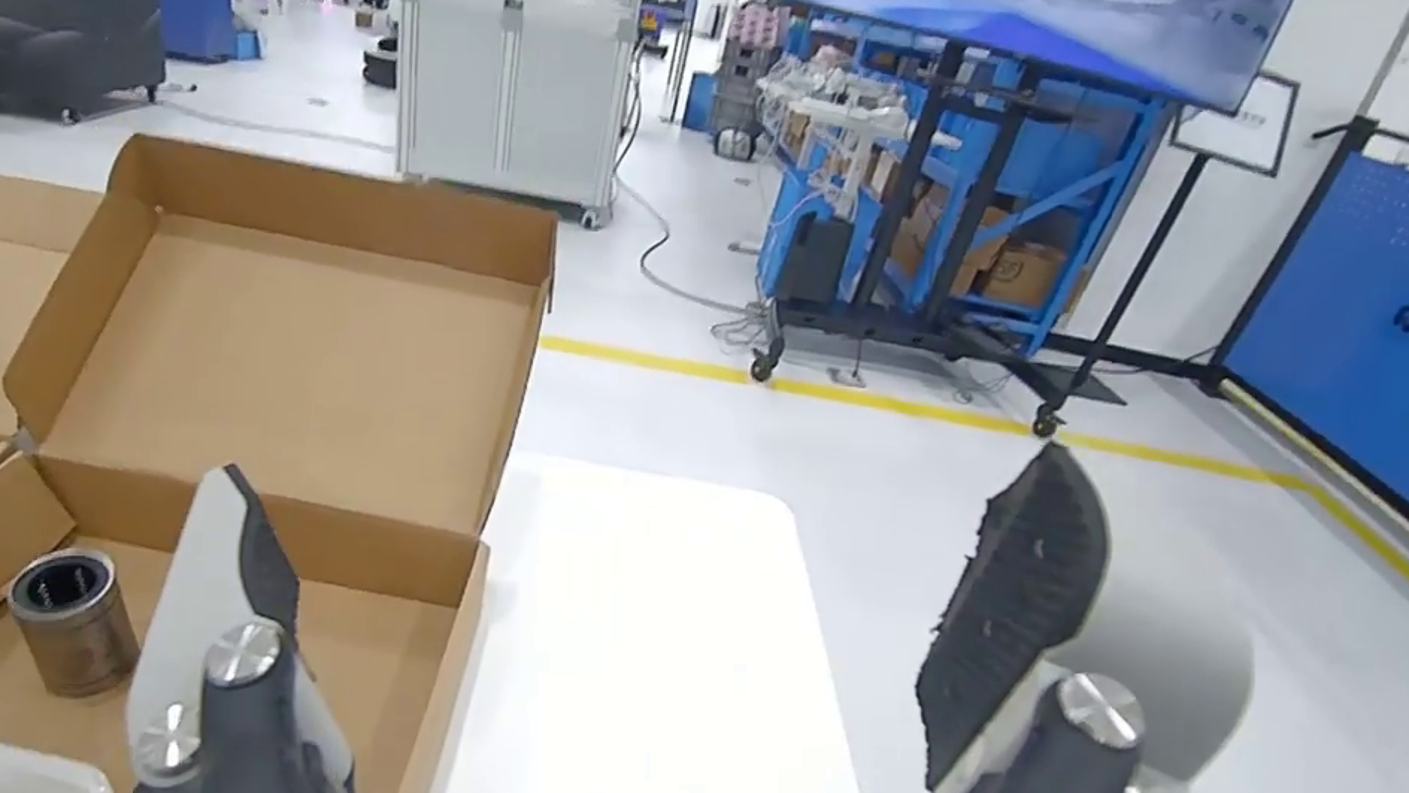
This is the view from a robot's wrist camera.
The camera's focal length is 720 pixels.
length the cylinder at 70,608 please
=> about 8.6 centimetres
